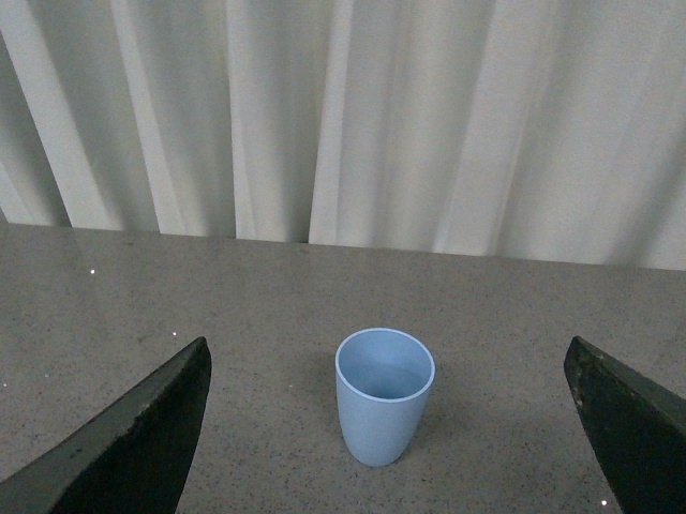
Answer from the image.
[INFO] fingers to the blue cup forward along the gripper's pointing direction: 209 mm
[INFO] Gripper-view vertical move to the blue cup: Down
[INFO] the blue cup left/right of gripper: Right
